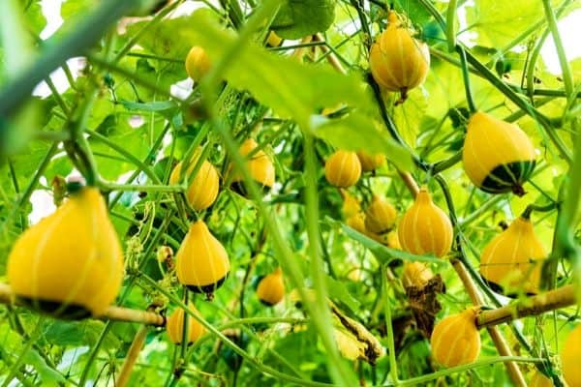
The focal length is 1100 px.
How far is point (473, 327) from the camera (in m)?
1.381
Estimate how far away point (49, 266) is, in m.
0.851
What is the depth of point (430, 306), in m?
1.620
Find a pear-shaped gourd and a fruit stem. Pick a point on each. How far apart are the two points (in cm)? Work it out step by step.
Pear-shaped gourd: at (69, 259), depth ≈ 85.7 cm
Fruit stem: at (466, 79), depth ≈ 131.3 cm
Offset across the image ≈ 42.4 cm
Depth offset = 131.3 − 85.7 = 45.6 cm
Straight-line distance = √(offset across the image² + depth offset²) = √(42.4² + 45.6²) = 62.3 cm
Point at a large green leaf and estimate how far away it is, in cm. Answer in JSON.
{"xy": [298, 90], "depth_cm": 86.9}
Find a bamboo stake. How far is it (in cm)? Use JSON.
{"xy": [529, 307], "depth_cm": 114.5}
